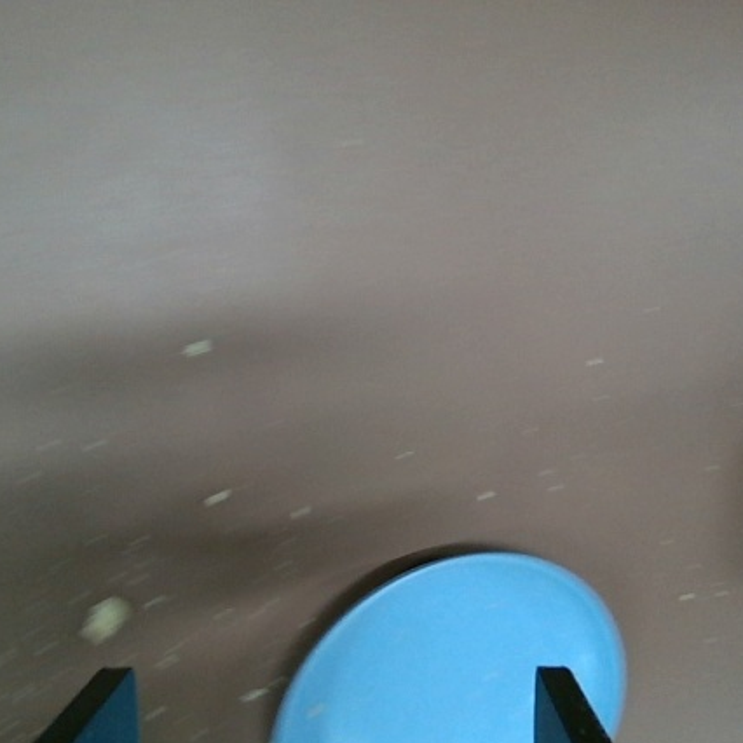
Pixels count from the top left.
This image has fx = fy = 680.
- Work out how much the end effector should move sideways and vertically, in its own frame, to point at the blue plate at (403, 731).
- Right: 23 mm, down: 123 mm.
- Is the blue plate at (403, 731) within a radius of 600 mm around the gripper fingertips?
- Yes.
